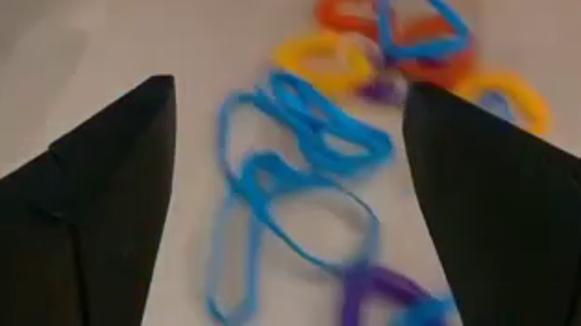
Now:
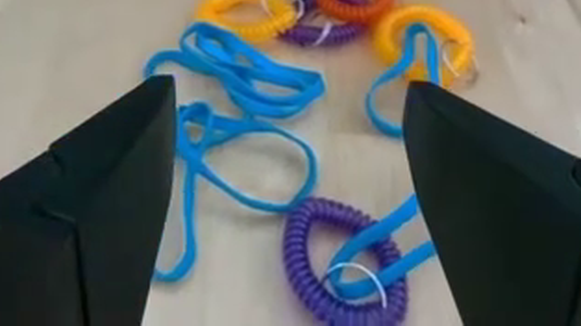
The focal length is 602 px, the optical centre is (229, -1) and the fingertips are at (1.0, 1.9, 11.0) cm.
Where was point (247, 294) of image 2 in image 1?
out of view
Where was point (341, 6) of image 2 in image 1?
[419, 64]
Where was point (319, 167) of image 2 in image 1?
[380, 230]
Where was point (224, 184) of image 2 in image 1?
[288, 237]
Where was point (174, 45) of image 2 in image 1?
[250, 89]
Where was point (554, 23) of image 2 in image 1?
out of view
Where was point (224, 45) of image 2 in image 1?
[299, 94]
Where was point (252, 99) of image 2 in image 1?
[321, 152]
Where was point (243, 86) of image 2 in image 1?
[313, 138]
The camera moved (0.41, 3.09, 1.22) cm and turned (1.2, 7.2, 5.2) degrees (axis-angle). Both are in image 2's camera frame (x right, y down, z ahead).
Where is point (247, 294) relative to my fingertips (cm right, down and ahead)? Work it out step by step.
Match in image 1: out of view, so can't triangulate
Depth ≈ 21.2 cm
Right of the camera = (x - centre x) × depth / focal length = (247 - 229) × 21.2 / 602 = 0.6 cm
Down from the camera = (y - centre y) × depth / focal length = (294 - (-1)) × 21.2 / 602 = 10.4 cm
Offset = (right, down, depth) - fingertips = (0.6, 10.4, 21.2) - (1.0, 1.9, 11.0) = (-0.4, 8.5, 10.2) cm
Would closing now pinch that exact spot? no
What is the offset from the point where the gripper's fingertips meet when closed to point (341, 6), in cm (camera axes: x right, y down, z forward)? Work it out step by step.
Match in image 1: (419, 64)
Lens distortion: small
Corrected for the turn = (419, 64) rotated by (-1.2, -7.2, -5.2) degrees = (344, 61)
Disparity in y = 61 - 6 = 55 px
Pixels from centre = 61 - (-1) = 62 px
Depth = (focal length × move down - pixels from centre × move ahead) / disparity = (602 × 3.09 - 62 × 1.22) / 55 = (1860.18 - 75.64) / 55 = 1784.54 / 55 = 32.4 cm
Right of the camera = (x - centre x) × depth / focal length = (341 - 229) × 32.4 / 602 = 6.0 cm
Down from the camera = (y - centre y) × depth / focal length = (6 - (-1)) × 32.4 / 602 = 0.4 cm
Offset = (right, down, depth) - fingertips = (6.0, 0.4, 32.4) - (1.0, 1.9, 11.0) = (5.0, -1.5, 21.4) cm
Would closing now pinch that exact spot? no
